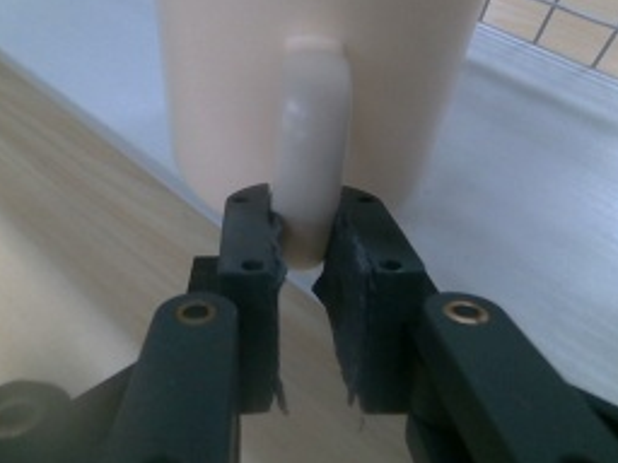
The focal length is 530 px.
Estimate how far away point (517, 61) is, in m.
0.223
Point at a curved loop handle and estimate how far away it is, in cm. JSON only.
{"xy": [315, 73], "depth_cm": 8.3}
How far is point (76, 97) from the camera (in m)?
0.206
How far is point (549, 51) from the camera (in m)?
0.227
